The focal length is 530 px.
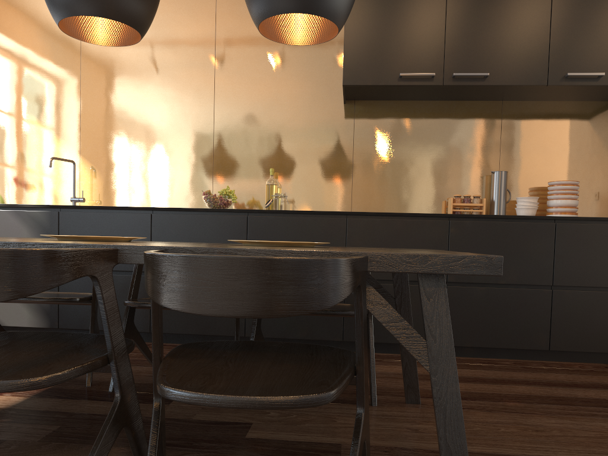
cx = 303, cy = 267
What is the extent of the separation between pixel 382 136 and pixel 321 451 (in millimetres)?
2741

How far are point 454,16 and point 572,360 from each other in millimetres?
2296

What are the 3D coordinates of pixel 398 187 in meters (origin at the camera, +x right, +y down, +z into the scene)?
(0.70, -0.60, 3.93)

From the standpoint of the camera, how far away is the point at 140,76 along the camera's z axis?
4067mm

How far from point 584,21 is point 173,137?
2928 mm

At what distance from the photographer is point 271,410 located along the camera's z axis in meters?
2.16

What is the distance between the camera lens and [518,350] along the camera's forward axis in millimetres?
3254

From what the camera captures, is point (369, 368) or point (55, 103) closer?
point (369, 368)

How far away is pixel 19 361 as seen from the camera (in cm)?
125

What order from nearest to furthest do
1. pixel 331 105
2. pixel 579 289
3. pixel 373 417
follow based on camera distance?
pixel 373 417 → pixel 579 289 → pixel 331 105

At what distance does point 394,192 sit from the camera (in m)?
3.93

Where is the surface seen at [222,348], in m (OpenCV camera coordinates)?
(-0.22, 0.22, 1.40)

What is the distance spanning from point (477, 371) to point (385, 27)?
2243 millimetres

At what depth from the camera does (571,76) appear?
10.9 ft

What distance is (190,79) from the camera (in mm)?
4033

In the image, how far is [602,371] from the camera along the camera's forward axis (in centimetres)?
299

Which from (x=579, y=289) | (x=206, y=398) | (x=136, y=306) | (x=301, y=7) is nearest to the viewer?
(x=206, y=398)

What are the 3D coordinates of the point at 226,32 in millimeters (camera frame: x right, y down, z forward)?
(-589, -1786, 3989)

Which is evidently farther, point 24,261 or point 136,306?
point 136,306

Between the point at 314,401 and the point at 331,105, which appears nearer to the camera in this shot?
the point at 314,401

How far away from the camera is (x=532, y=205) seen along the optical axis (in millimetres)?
3603

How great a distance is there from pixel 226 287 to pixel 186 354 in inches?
16.9

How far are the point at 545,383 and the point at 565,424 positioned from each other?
65 centimetres
